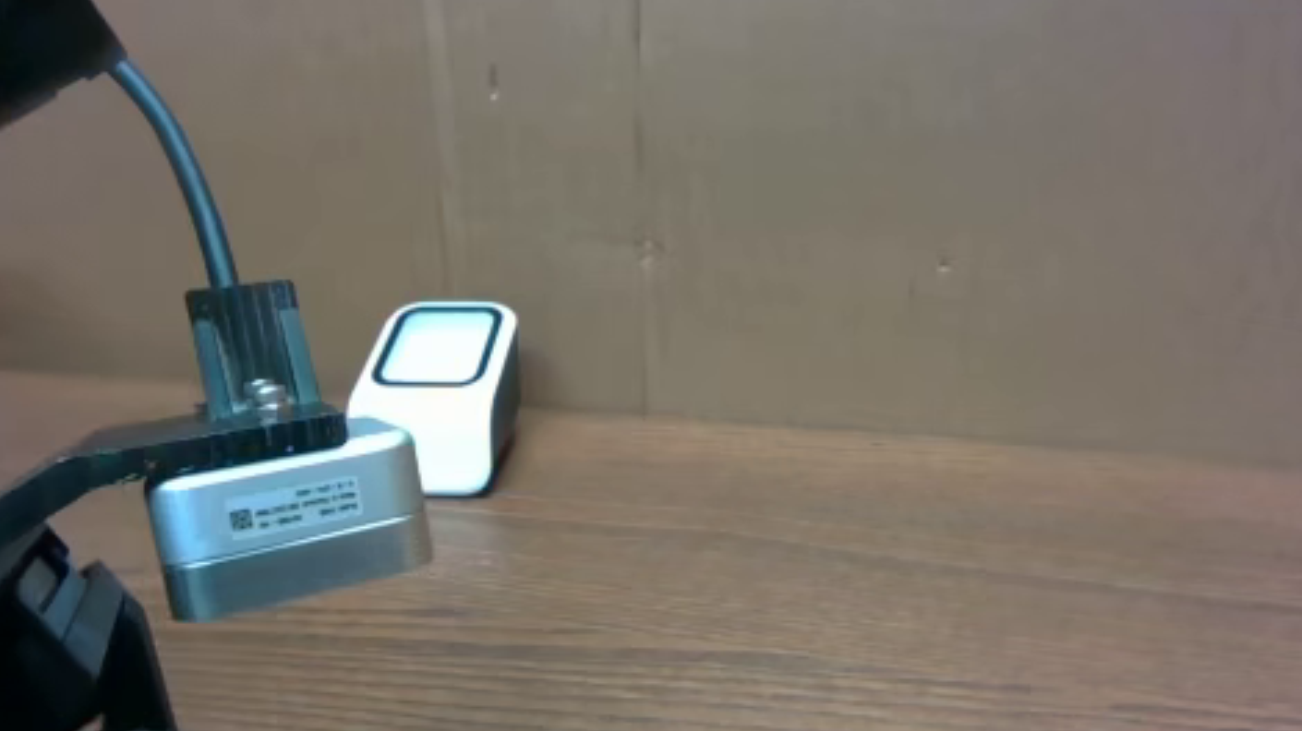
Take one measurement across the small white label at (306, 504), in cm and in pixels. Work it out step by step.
Real size ≈ 2.0 cm
Opposite edges: (227, 520), (358, 495)
Size in pixels = sqrt((358 - 227)^2 + (520 - 495)^2) = 133 px
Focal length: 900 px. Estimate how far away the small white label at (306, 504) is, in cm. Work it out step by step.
Distance = focal length * real size / size in pixels = 900 * 2.0 / 133 = 13.5 cm
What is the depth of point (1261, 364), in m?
0.532
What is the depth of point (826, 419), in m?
0.622
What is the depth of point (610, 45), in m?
0.560
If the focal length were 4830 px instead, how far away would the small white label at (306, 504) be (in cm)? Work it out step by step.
Distance = focal length * real size / size in pixels = 4830 * 2.0 / 133 = 72.6 cm
